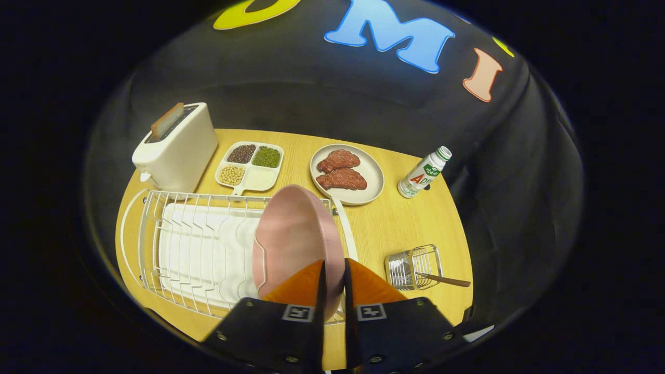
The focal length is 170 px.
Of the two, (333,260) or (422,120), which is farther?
(422,120)

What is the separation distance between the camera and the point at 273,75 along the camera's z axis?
0.348 metres

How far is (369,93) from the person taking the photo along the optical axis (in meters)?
0.434

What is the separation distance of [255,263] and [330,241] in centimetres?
19.0

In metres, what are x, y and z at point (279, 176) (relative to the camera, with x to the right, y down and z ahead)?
(-0.145, -0.051, 0.410)

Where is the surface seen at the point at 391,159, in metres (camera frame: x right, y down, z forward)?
(0.197, -0.142, 0.585)

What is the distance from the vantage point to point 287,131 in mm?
548

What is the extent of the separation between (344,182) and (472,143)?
2.207ft

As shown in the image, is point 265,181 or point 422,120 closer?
point 265,181

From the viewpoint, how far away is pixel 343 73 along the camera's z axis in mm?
369

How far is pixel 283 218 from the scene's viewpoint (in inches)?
9.02

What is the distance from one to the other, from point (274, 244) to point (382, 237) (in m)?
0.257

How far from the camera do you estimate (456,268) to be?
37.6 centimetres

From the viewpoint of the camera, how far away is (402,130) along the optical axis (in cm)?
55.9

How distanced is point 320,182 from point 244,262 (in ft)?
0.876

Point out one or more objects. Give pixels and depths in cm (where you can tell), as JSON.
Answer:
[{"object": "brown spoon", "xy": [447, 281]}, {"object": "pink plate", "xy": [293, 234]}, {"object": "small bottle", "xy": [423, 172], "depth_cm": 38.8}, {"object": "white wire dish rack", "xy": [171, 234]}, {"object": "small wire basket", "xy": [413, 267]}, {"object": "white toaster", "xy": [176, 148]}]

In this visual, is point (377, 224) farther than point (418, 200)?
No

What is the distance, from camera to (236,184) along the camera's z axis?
351 millimetres
